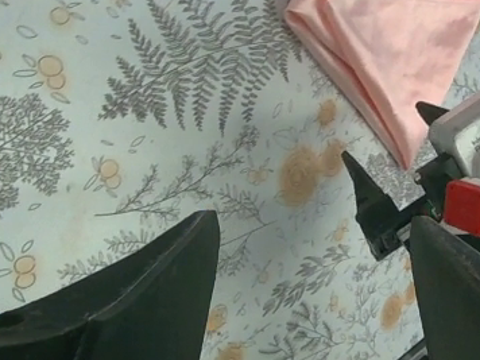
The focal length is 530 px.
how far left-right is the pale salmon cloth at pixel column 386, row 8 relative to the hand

right 5.7 centimetres

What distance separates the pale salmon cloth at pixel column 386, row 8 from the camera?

~44.3 centimetres

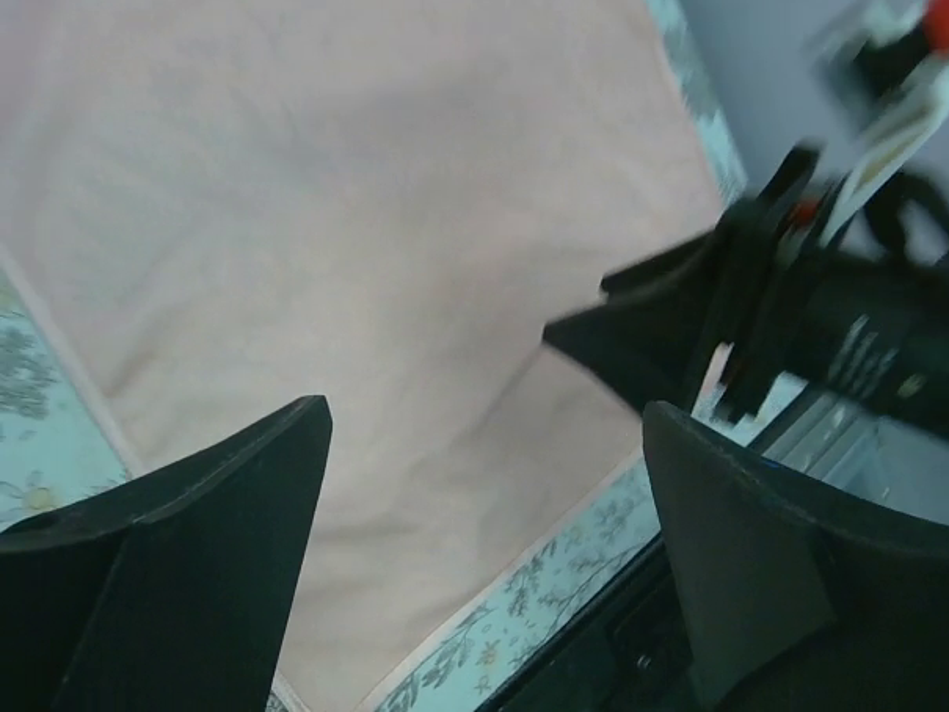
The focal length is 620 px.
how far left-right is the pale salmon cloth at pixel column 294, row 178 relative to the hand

left 10.9 centimetres

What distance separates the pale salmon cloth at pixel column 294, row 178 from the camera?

~34.2 centimetres

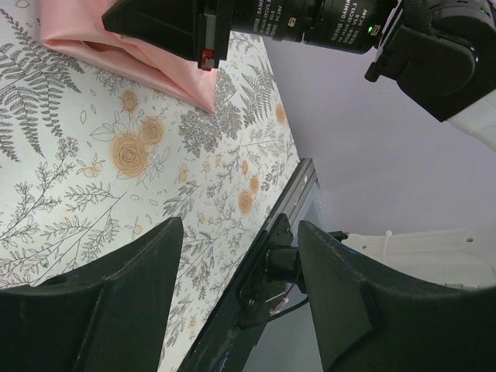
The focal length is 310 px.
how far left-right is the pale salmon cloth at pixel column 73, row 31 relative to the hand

left 13.5 centimetres

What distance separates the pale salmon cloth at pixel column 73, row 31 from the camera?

~24.1 centimetres

